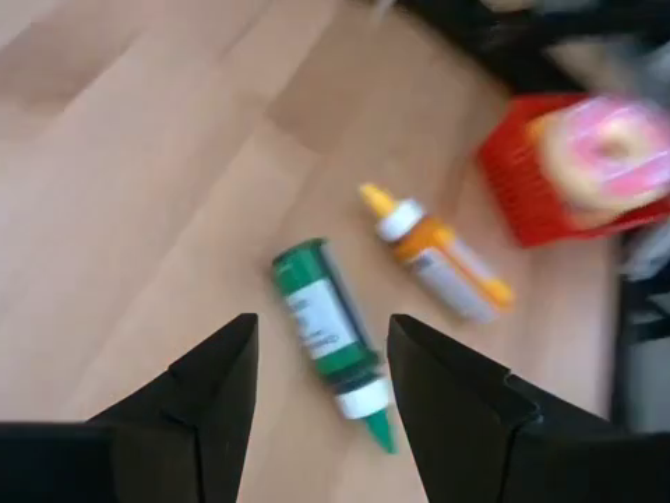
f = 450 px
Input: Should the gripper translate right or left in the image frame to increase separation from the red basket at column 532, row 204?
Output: left
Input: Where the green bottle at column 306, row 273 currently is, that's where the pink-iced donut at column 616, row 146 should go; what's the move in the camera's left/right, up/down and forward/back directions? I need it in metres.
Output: 0.210 m left, 0.082 m down, 0.056 m back
